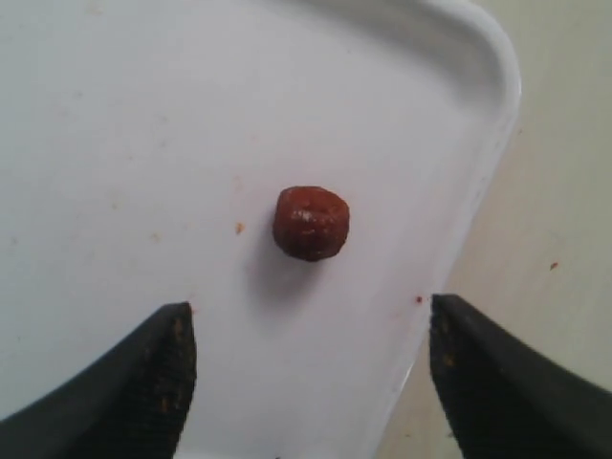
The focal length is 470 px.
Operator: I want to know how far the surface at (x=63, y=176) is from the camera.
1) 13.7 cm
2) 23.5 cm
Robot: 1) 13.7 cm
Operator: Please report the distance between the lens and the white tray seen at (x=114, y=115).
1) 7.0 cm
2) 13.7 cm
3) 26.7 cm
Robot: 2) 13.7 cm
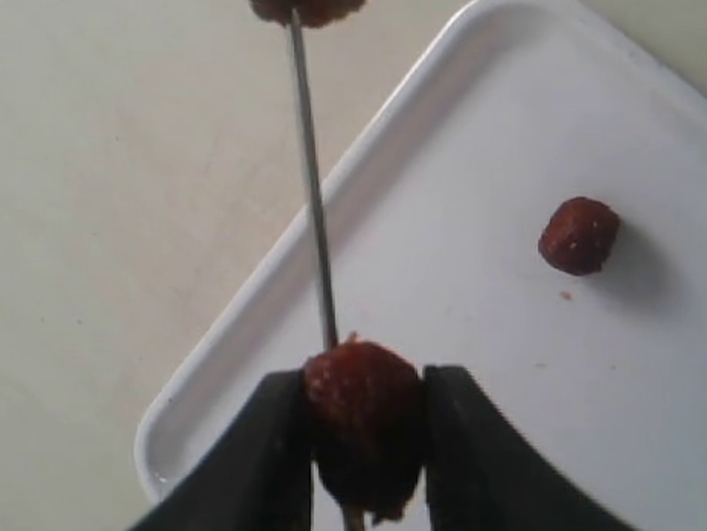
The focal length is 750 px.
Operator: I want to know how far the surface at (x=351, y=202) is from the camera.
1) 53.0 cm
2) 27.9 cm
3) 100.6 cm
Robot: 2) 27.9 cm
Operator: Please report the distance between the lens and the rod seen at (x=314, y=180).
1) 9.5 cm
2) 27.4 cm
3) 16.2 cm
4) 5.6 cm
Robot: 2) 27.4 cm
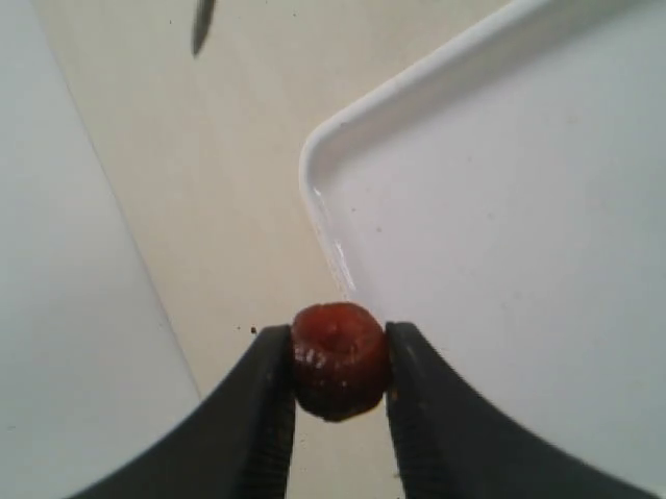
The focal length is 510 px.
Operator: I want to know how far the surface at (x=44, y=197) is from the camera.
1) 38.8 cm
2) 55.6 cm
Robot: 1) 38.8 cm
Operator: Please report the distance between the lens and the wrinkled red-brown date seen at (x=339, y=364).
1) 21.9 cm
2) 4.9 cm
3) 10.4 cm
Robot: 3) 10.4 cm
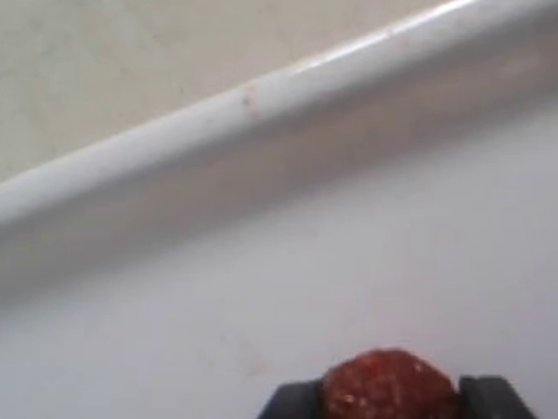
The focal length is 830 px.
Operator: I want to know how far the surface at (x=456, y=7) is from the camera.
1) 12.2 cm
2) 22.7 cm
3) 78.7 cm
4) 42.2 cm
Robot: 1) 12.2 cm
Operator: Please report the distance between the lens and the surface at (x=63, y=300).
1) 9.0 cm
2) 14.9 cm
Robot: 2) 14.9 cm
